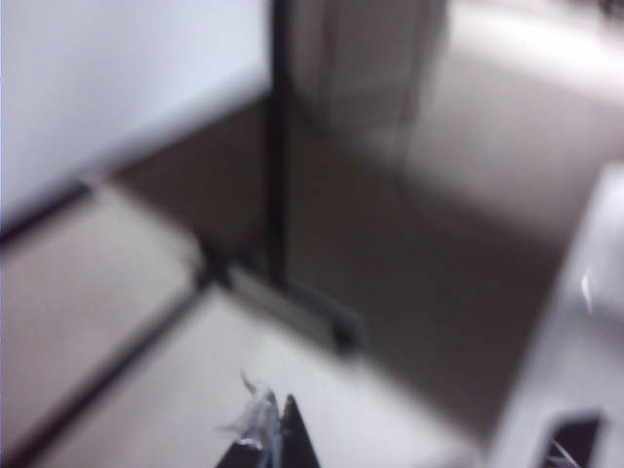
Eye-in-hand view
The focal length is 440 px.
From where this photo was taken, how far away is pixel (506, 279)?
~1217 mm.
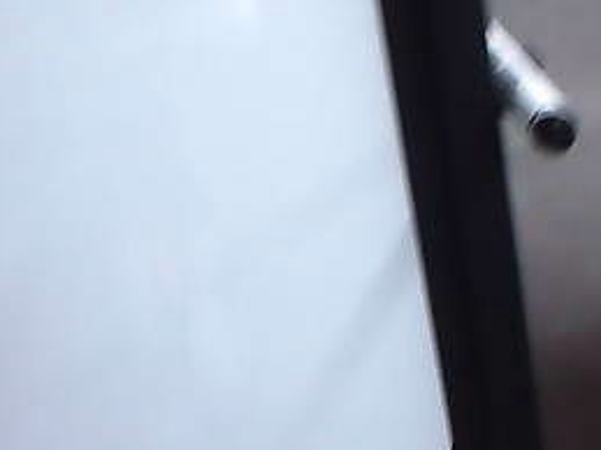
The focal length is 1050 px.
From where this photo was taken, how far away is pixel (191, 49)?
~382 mm.
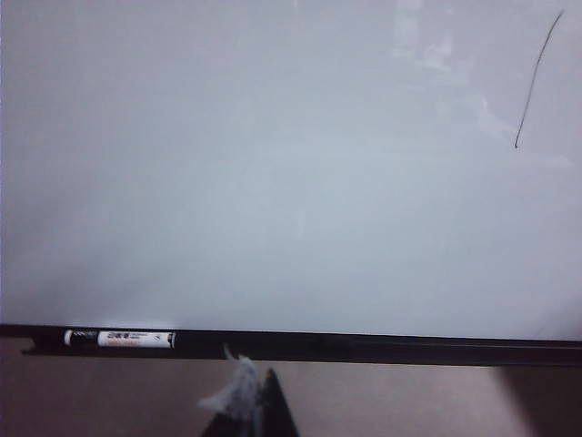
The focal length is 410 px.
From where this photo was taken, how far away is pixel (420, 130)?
~367 mm.
